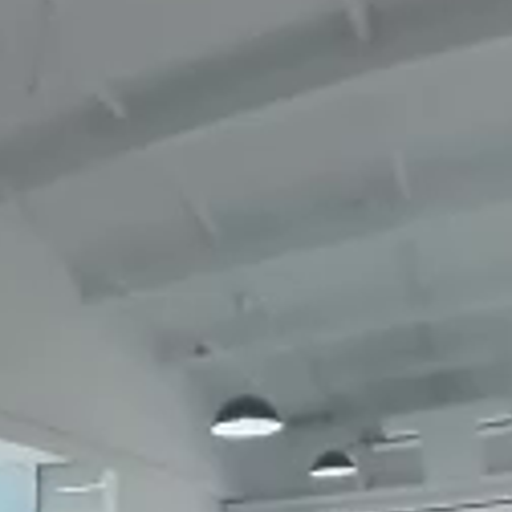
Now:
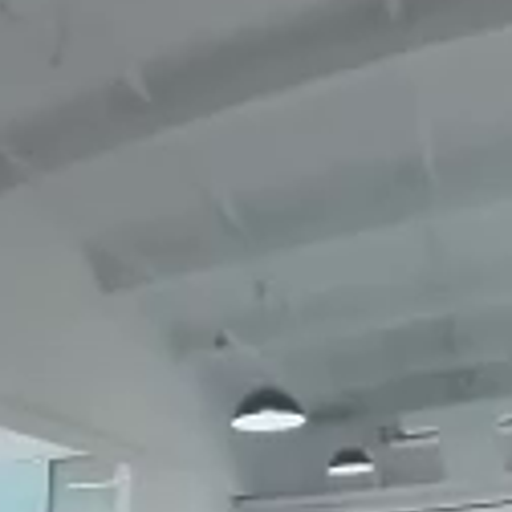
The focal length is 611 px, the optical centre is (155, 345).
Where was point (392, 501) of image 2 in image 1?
[375, 503]
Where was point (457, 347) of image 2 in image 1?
[435, 352]
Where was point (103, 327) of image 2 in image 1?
[86, 336]
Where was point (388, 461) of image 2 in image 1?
[370, 463]
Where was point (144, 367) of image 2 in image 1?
[127, 375]
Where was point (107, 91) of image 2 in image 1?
[84, 111]
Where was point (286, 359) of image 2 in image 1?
[266, 366]
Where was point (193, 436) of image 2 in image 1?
[177, 441]
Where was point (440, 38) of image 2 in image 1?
[406, 58]
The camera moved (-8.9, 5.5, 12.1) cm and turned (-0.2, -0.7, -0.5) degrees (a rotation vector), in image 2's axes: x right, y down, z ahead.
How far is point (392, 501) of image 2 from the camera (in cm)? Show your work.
Same point in image 1: (375, 503)
Lens distortion: too large to triangulate
Depth ≈ 564.3 cm
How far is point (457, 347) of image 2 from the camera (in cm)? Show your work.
Same point in image 1: (435, 352)
Lens distortion: too large to triangulate
Depth ≈ 549.8 cm
